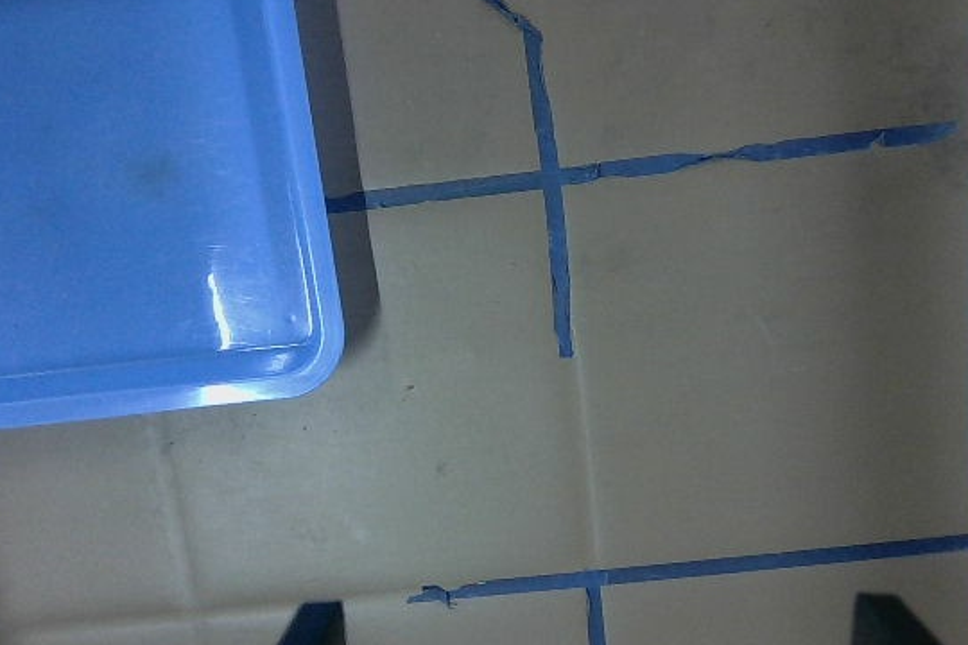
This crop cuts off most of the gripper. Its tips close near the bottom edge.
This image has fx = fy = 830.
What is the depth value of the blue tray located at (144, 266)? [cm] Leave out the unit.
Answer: 46.8
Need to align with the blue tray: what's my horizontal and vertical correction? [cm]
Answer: 23.3 to the left; 5.7 up
